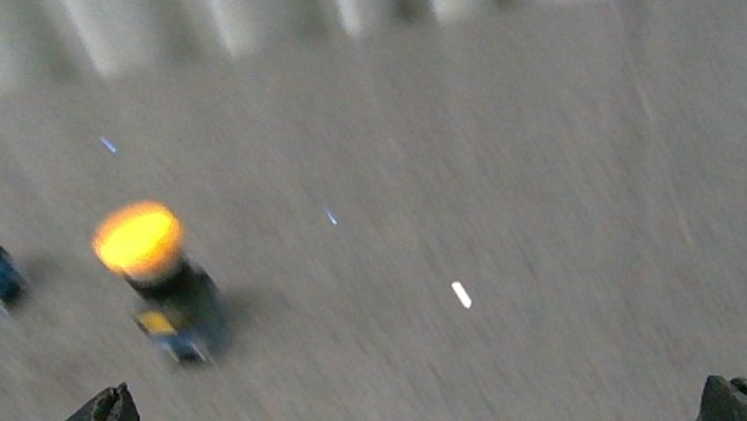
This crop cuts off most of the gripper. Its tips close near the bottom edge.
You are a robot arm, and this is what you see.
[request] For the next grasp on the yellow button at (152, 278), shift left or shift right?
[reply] left
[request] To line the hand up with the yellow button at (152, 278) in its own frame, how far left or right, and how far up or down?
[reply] left 9.4 cm, down 10.2 cm
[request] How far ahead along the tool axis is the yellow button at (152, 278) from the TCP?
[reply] 19.3 cm
